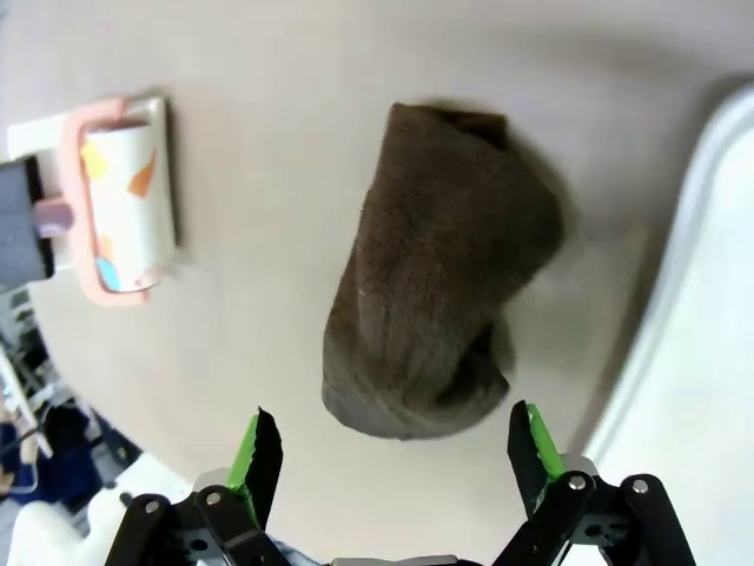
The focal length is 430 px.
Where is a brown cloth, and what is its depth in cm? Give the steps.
Pixel: (462, 224)
Edges: (352, 251), (510, 298)
Apparent span = sqrt((510 - 352)^2 + (298 - 251)^2) = 165 px
Real span ≈ 6.1 cm
Distance = focal length * real span / apparent span = 430 * 6.1 / 165 = 15.9 cm
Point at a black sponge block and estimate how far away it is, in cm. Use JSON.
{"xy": [25, 252], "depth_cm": 21.5}
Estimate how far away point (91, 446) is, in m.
2.239
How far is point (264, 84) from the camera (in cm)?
20.2
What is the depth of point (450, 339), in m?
0.148
